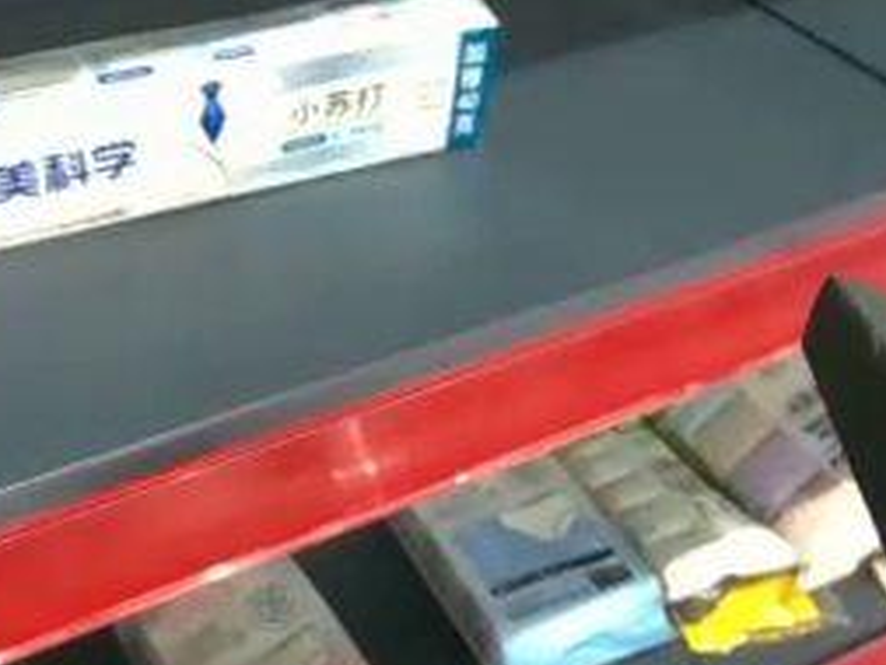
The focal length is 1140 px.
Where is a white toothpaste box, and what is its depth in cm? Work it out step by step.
Location: (190, 106)
Endpoints: (179, 32), (209, 201)
Span in pixels = sqrt((209 - 179)^2 + (201 - 32)^2) = 172 px
True span: about 6.3 cm
Distance = focal length * true span / span in pixels = 1140 * 6.3 / 172 = 41.8 cm
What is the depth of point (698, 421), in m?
0.875
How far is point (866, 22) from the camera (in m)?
0.535
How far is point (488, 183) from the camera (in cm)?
44.4
